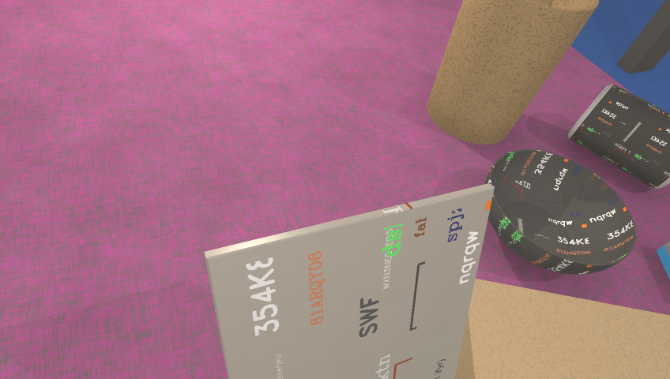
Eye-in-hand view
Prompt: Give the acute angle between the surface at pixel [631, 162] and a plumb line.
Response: around 14°

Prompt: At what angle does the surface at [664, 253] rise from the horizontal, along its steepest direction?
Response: around 90°

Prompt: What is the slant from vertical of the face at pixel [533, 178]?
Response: around 39°

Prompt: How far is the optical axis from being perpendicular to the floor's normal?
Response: around 48°

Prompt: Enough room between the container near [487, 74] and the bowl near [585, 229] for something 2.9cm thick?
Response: yes

